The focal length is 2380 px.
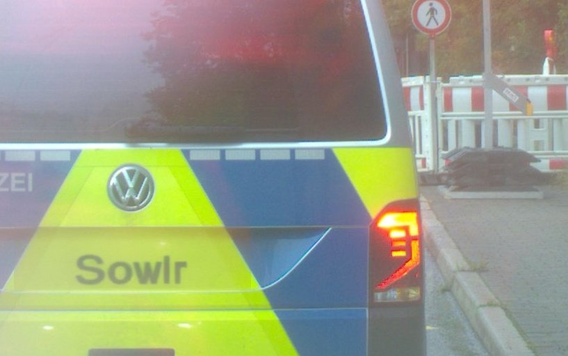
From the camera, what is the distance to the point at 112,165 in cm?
698

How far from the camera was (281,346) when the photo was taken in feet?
23.1

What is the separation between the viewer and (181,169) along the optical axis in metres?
6.97

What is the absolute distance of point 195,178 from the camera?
6.99 meters

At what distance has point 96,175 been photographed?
6975mm

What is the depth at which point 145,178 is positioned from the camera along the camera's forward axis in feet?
22.8

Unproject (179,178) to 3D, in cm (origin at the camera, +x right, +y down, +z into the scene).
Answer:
(-31, 0, 698)

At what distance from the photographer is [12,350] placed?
23.0ft

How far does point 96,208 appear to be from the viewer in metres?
7.01

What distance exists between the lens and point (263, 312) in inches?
276
